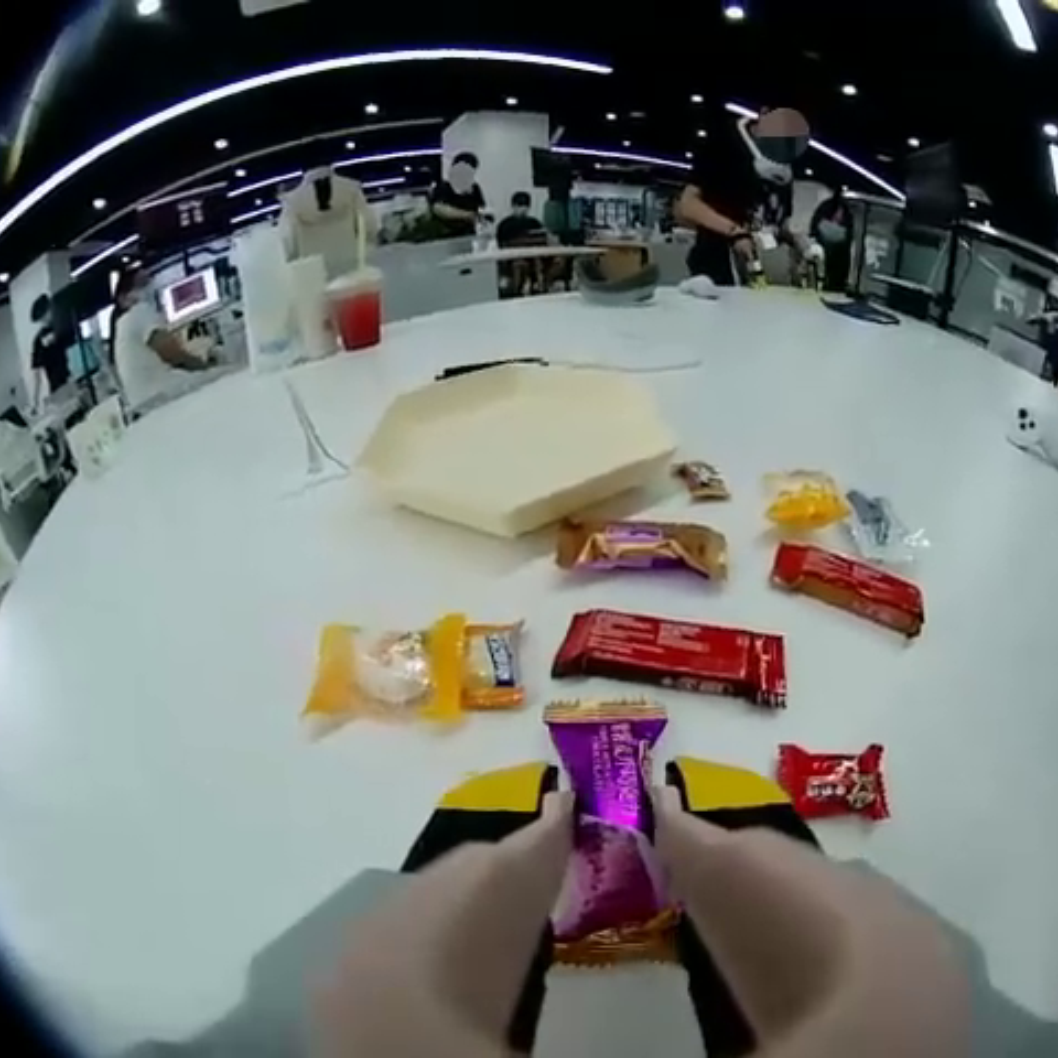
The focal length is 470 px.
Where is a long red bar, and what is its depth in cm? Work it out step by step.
Pixel: (668, 653)
Opposite edges: (562, 640), (785, 672)
Apparent size = √((785 − 562)² + (672 − 640)²) = 225 px
True size ≈ 9.4 cm
Distance = focal length × true size / apparent size = 470 × 9.4 / 225 = 19.6 cm
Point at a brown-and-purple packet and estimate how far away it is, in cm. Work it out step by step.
Pixel: (642, 547)
Opposite edges: (558, 540), (726, 553)
Apparent size = √((726 − 558)² + (553 − 540)²) = 169 px
True size ≈ 8.5 cm
Distance = focal length × true size / apparent size = 470 × 8.5 / 169 = 23.6 cm
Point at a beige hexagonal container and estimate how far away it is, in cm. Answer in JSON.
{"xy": [519, 446], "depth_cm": 32.1}
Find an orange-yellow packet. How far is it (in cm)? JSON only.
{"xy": [415, 666], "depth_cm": 16.7}
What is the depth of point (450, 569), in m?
0.233
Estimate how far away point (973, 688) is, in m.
0.166
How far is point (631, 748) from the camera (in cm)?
12.4
